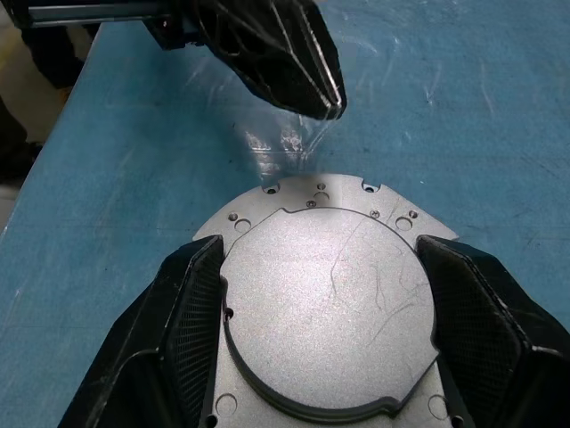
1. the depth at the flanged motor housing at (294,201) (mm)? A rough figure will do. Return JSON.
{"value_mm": 108}
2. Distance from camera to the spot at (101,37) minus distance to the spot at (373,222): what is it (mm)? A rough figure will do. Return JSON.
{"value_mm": 115}
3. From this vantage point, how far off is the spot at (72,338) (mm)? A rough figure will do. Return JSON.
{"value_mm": 127}
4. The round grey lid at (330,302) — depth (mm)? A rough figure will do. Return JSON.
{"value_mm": 84}
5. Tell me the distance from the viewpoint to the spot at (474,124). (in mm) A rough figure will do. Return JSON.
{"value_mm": 176}
